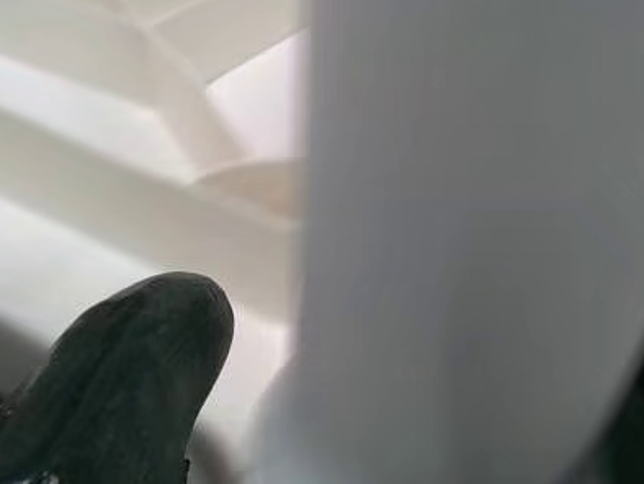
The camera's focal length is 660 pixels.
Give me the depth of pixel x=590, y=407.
About 7.2 centimetres

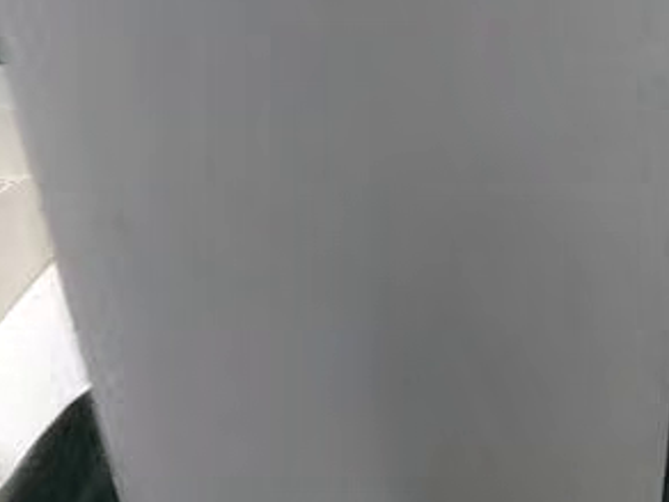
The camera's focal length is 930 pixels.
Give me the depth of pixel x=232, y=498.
About 5.9 centimetres

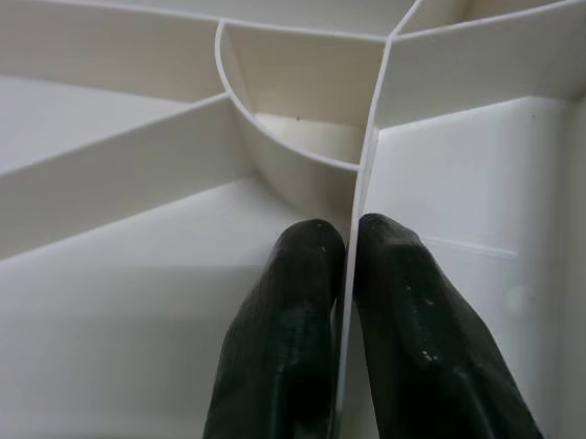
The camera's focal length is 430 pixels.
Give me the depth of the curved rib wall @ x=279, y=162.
About 10.8 centimetres

